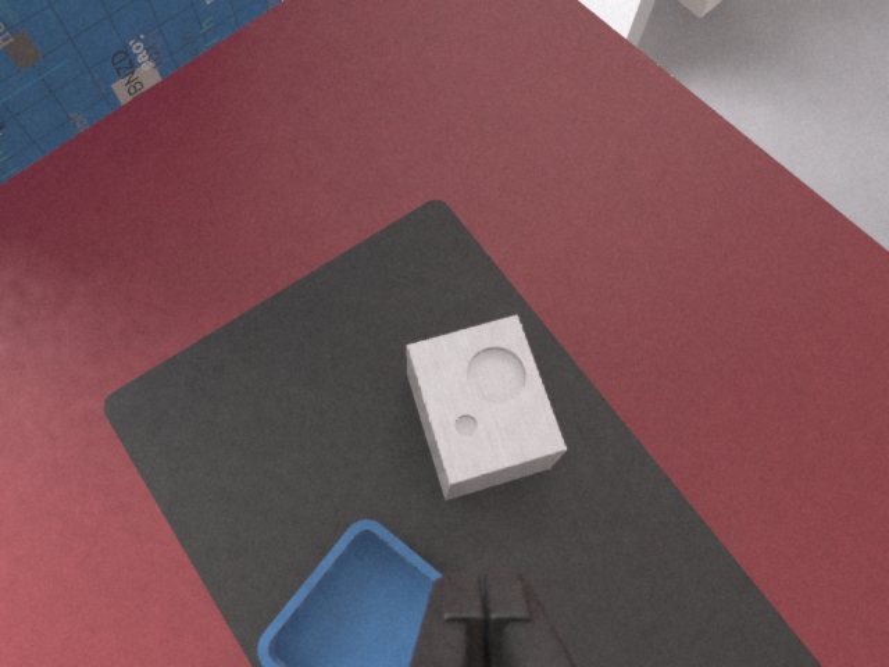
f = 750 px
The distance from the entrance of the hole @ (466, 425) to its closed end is 0.004 m.
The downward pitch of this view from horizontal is 69 deg.
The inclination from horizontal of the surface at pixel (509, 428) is 0 deg.
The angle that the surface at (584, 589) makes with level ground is 0 deg.
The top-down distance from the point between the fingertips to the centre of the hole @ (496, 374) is 0.122 m.
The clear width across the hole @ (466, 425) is 0.011 m.
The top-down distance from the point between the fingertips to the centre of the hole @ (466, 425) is 0.092 m.
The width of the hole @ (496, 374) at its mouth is 0.031 m.
